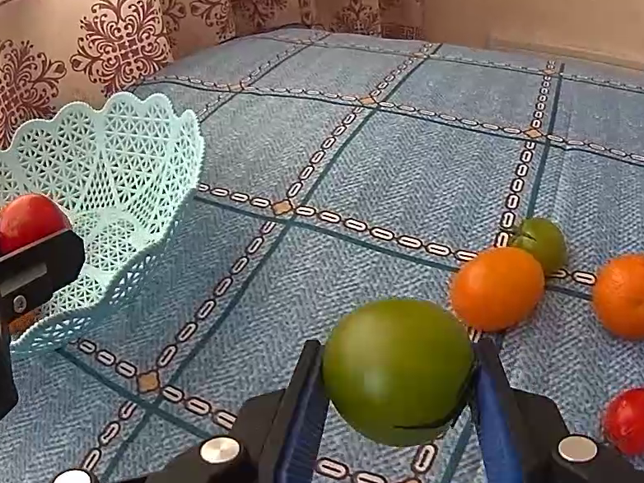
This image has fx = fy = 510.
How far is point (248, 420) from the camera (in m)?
0.087
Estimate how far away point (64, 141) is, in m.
0.304
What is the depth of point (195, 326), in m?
0.232
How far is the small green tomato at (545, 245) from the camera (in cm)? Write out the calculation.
Real size ≈ 3.0 cm
Edge pixels: (519, 225), (566, 261)
Size in the image = √((566 - 519)² + (261 - 225)²) = 59 px
Depth = focal length · real size / size in the image = 510 · 3.0 / 59 = 25.9 cm
